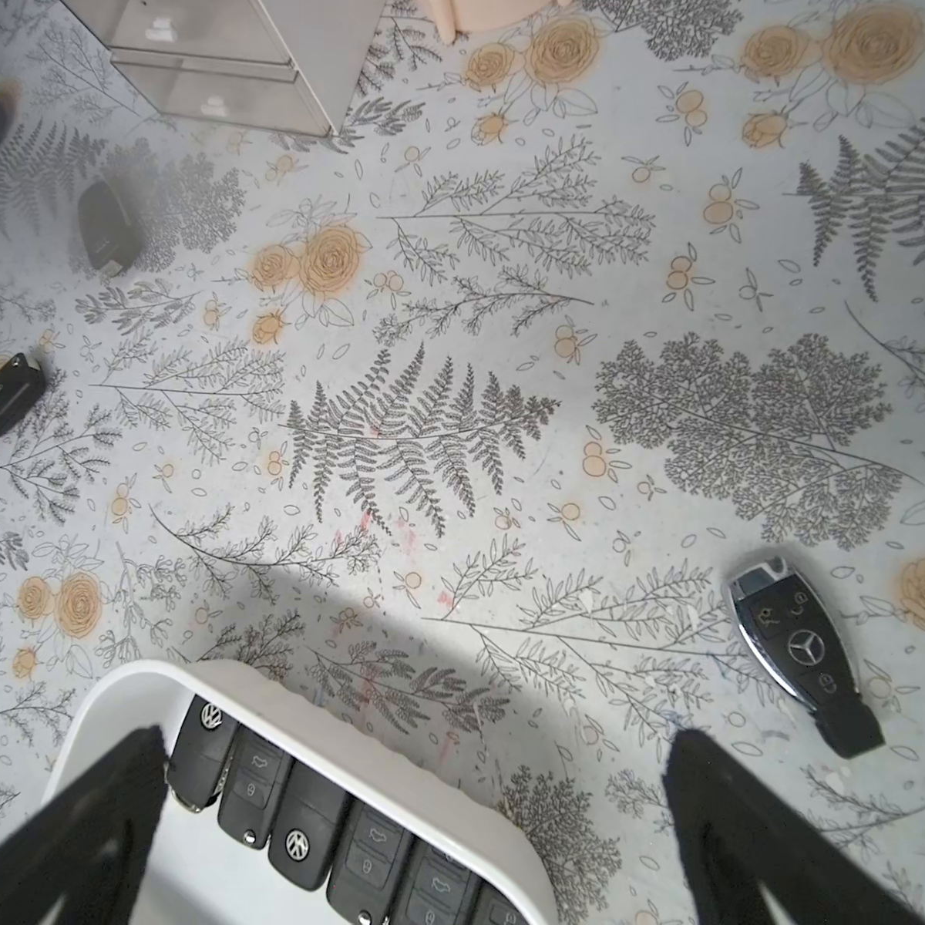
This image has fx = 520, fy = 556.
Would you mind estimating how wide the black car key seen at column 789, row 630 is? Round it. The black car key seen at column 789, row 630: about 3 centimeters.
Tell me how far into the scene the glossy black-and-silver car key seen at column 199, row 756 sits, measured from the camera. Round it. It's 28 centimeters away.
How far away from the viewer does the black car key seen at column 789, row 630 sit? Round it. It's 21 centimeters away.
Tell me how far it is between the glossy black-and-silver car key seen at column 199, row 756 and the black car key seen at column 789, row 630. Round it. I'd say 29 centimeters.
